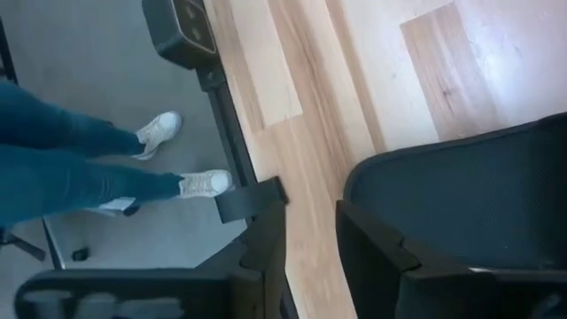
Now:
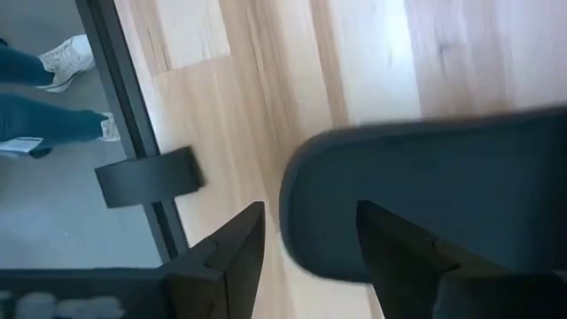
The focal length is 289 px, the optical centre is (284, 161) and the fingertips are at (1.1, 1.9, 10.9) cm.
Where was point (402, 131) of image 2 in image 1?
[421, 149]
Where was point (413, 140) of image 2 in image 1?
[429, 154]
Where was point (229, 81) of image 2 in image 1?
[302, 131]
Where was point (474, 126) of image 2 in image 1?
[469, 140]
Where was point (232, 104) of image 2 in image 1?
[305, 146]
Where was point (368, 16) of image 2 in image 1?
[392, 80]
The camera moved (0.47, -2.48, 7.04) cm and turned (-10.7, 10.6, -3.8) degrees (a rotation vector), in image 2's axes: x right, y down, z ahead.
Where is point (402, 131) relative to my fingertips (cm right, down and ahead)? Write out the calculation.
Same point in image 1: (421, 149)
Lens distortion: small
With the camera's turn undone = (421, 149) rotated by (10.7, -10.6, 3.8) degrees = (364, 104)
Shift in x = 364 − 402 = -38 px
Pixels from centre = 364 − 284 = 80 px
Depth = (focal length × move right − pixels from centre × move ahead) / shift = (289 × 0.47 − 80 × 7.04) / (-38) = (135.83 − 563.2) / (-38) = -427.37 / (-38) = 11.2 cm
Right of the camera = (x − centre x) × depth / focal length = (402 − 284) × 11.2 / 289 = 4.6 cm
Down from the camera = (y − centre y) × depth / focal length = (131 − 161) × 11.2 / 289 = -1.2 cm
Offset = (right, down, depth) − fingertips = (4.6, -1.2, 11.2) − (1.1, 1.9, 10.9) = (3.5, -3.1, 0.3) cm
Between the fingers? no
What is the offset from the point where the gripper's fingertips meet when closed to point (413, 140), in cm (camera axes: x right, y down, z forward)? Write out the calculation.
Same point in image 1: (429, 154)
Lens distortion: small
With the camera's turn undone = (429, 154) rotated by (10.7, -10.6, 3.8) degrees = (371, 109)
Shift in x = 371 − 413 = -42 px
Pixels from centre = 371 − 284 = 87 px
Depth = (focal length × move right − pixels from centre × move ahead) / shift = (289 × 0.47 − 87 × 7.04) / (-42) = (135.83 − 612.48) / (-42) = -476.65 / (-42) = 11.3 cm
Right of the camera = (x − centre x) × depth / focal length = (413 − 284) × 11.3 / 289 = 5.0 cm
Down from the camera = (y − centre y) × depth / focal length = (140 − 161) × 11.3 / 289 = -0.8 cm
Offset = (right, down, depth) − fingertips = (5.0, -0.8, 11.3) − (1.1, 1.9, 10.9) = (3.9, -2.7, 0.4) cm
Between the fingers? no
